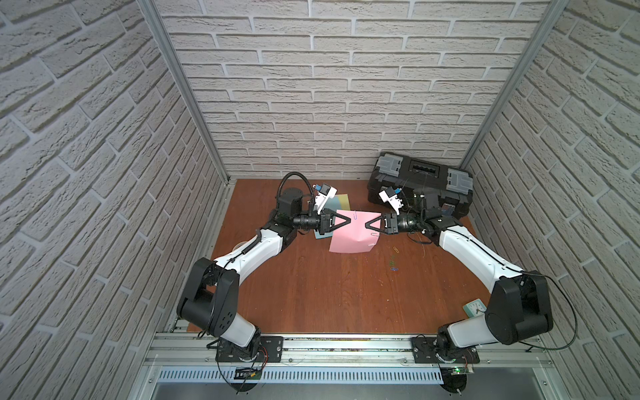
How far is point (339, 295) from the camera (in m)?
0.869
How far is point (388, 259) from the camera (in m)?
0.958
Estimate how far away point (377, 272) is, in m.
0.924
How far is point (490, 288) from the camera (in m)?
0.478
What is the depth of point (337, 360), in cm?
74.7
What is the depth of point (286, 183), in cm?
65.1
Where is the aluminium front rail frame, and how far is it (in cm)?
(387, 351), 76.8 cm
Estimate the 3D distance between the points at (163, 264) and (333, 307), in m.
0.590
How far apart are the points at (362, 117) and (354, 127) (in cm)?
5.8
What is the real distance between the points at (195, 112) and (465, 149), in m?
1.191
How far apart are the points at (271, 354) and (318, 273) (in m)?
0.297
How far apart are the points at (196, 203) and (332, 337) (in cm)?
74.6
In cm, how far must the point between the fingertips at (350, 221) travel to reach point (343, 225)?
2.5
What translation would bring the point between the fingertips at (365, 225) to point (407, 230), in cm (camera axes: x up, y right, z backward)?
-1.0, 11.6, 5.4
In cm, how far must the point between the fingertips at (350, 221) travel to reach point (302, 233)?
15.3
